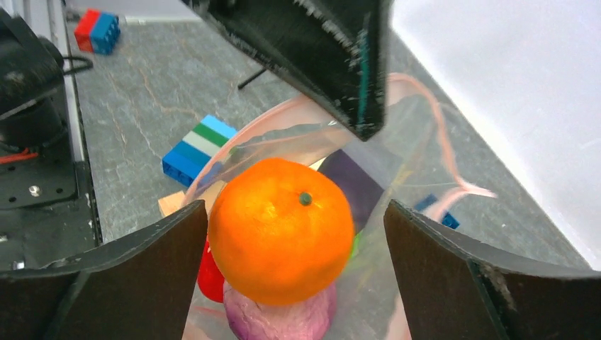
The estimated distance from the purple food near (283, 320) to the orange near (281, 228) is 2.7 in.
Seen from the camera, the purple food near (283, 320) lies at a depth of 6.6 in.
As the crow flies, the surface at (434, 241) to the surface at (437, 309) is 0.8 in.
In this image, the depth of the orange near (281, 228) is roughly 5.1 in.
